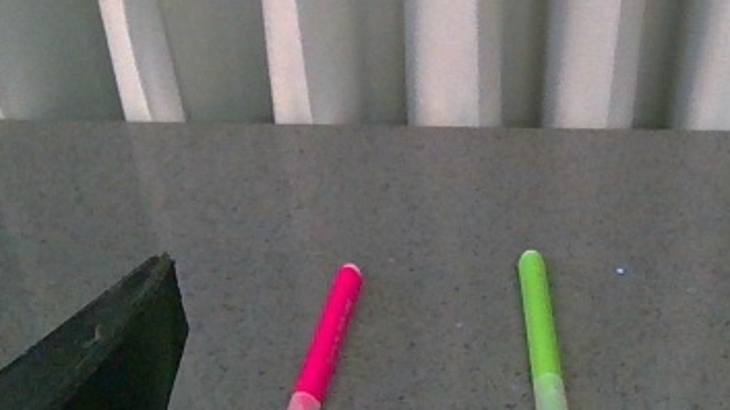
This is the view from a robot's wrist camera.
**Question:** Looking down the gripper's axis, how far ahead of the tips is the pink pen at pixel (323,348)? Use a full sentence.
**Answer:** In the gripper's forward direction, the gap from the tips to the pink pen at pixel (323,348) measures 236 millimetres.

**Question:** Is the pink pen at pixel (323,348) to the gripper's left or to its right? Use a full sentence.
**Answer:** The side of the gripper that the pink pen at pixel (323,348) is on is the left.

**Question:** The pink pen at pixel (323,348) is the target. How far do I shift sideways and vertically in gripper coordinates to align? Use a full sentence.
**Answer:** To center the pink pen at pixel (323,348) on the tool axis, the gripper moves 70 millimetres left and 264 millimetres down.

